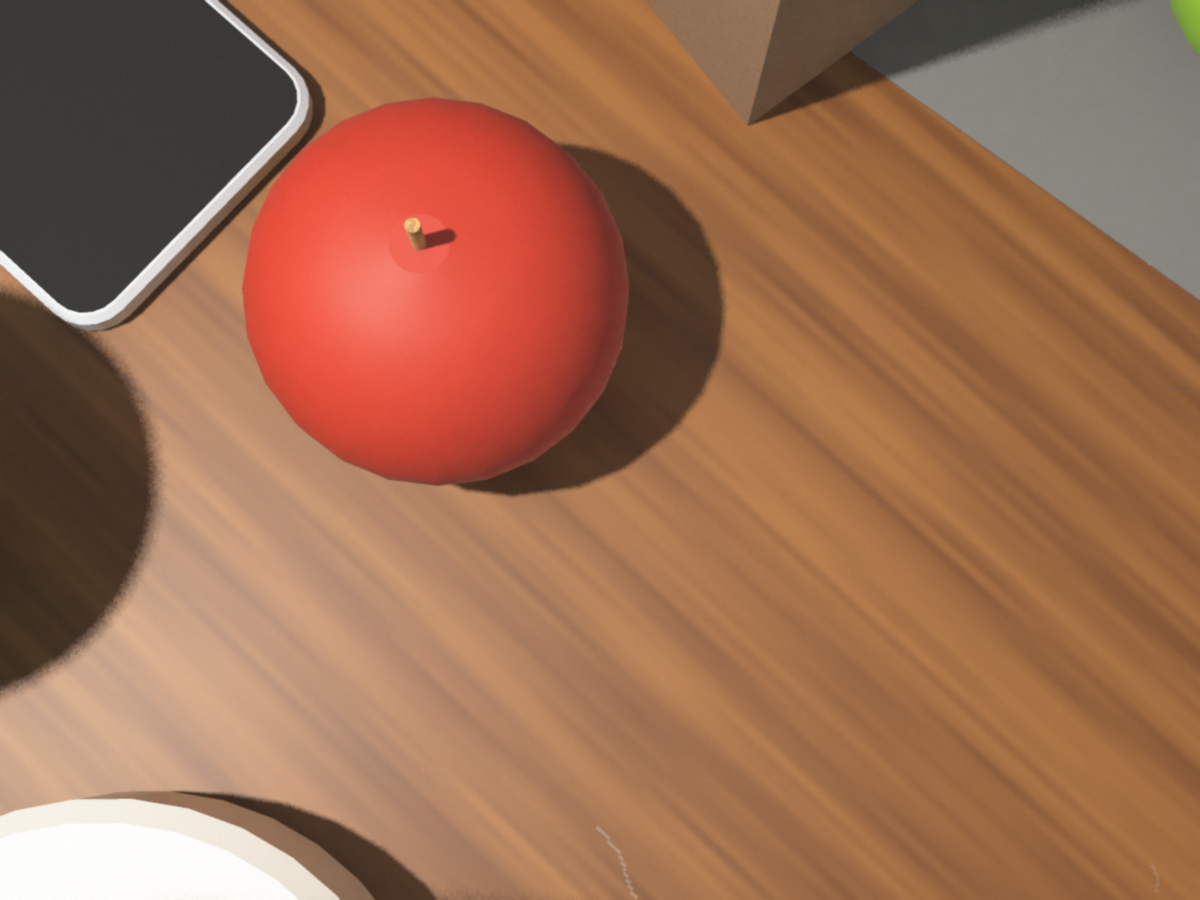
In this image, the depth of the spot at (800, 855) is roughly 316 millimetres.
From where the picture was taken, the spot at (334, 716) is about 320 millimetres away.
The estimated depth of the spot at (456, 654) from the camera is 322 millimetres.
Measured from the camera, the spot at (545, 459) is 329 millimetres away.
